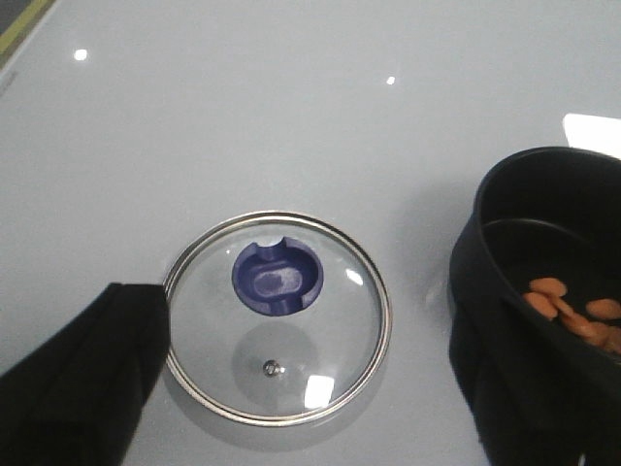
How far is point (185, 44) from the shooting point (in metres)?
0.547

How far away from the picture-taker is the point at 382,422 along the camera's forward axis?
31.9cm

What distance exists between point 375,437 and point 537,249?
8.30 inches

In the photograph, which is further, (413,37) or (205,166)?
(413,37)

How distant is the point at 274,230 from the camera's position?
0.404 m

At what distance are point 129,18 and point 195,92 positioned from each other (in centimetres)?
15.7

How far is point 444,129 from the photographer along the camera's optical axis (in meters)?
0.492

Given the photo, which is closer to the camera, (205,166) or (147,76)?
(205,166)

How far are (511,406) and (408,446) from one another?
26.3 centimetres

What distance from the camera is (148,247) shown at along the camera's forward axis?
38.6 centimetres

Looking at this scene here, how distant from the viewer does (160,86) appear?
0.501 m

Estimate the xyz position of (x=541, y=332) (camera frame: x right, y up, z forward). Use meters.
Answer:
(0.041, -0.022, 0.086)

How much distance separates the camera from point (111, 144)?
0.449 m

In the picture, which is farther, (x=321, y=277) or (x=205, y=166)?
(x=205, y=166)

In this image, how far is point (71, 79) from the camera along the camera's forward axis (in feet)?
1.635

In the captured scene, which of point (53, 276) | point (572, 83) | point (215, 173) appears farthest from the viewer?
point (572, 83)

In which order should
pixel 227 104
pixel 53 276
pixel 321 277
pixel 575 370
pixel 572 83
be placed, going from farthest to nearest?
pixel 572 83 → pixel 227 104 → pixel 53 276 → pixel 321 277 → pixel 575 370

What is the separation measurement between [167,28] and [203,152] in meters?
0.206

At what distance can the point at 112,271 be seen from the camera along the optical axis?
37.1 cm

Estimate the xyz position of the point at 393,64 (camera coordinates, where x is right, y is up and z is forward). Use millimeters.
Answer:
(95, 170, 552)

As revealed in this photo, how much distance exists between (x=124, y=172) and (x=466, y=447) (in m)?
0.349

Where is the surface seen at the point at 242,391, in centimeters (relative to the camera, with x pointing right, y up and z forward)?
(-4.7, -12.2, 32.4)

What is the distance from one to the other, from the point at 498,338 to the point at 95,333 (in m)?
0.074
